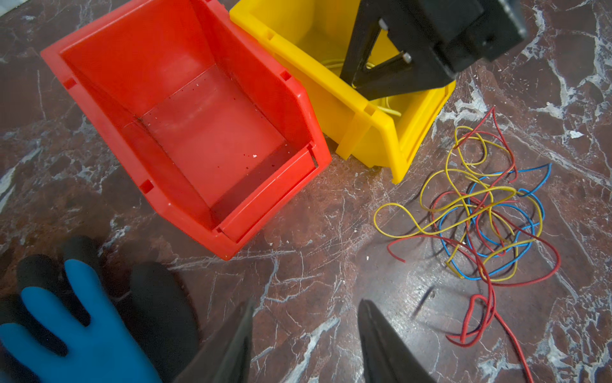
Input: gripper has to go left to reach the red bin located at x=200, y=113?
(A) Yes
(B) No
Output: A
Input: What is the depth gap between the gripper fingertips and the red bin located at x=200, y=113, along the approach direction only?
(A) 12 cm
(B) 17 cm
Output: B
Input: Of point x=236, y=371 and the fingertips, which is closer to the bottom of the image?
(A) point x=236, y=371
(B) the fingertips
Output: A
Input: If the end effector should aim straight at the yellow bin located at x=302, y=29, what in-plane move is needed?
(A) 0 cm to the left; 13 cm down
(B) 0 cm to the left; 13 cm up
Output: B
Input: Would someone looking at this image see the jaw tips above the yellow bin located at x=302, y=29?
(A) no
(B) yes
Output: A
